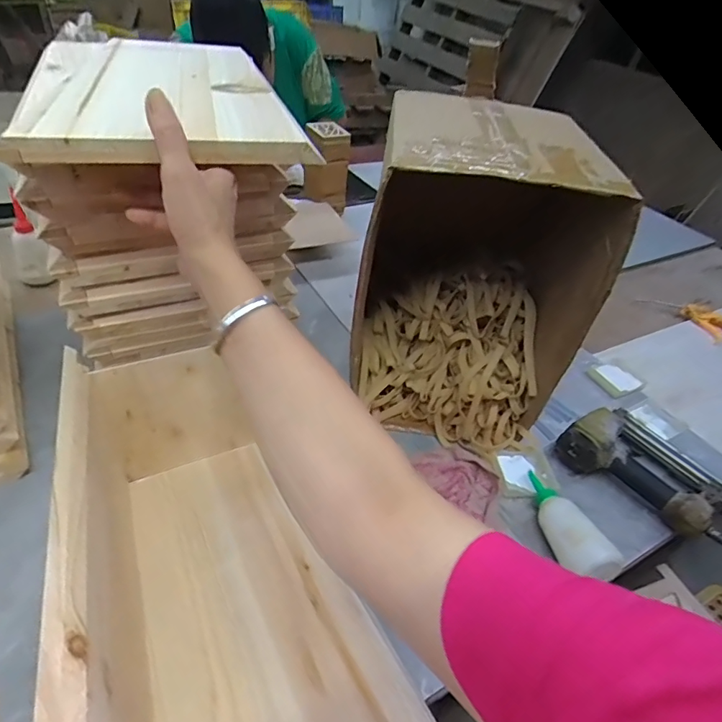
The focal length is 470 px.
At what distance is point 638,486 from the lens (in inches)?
25.33

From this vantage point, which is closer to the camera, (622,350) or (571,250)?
(571,250)

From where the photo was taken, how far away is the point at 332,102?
131.1cm

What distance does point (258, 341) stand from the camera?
351 millimetres

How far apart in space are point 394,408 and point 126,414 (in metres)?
0.367

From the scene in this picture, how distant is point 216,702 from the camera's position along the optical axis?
0.428 m

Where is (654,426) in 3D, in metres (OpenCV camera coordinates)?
(0.465, 0.104, 0.751)

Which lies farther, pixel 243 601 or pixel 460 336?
pixel 460 336

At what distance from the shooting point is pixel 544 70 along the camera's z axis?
7.696 ft

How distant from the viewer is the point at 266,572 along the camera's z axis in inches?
20.24

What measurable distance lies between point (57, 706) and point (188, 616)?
9.88 inches

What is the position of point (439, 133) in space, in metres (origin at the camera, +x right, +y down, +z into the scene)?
(0.091, -0.265, 0.550)

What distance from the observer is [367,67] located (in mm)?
2319

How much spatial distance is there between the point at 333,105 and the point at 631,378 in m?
1.043

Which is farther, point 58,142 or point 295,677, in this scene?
point 295,677

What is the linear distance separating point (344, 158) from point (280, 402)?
909 millimetres

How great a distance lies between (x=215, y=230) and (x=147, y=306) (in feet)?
0.715

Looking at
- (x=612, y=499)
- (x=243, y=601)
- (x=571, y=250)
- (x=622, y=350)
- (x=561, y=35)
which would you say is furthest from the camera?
(x=561, y=35)

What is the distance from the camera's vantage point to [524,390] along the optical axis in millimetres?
681

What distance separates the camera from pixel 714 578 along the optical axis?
1041 millimetres

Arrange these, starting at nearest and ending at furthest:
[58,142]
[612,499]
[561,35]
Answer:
[58,142] → [612,499] → [561,35]

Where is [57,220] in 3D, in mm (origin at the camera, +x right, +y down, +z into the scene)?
(-285, -132, 445)

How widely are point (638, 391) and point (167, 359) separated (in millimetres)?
747
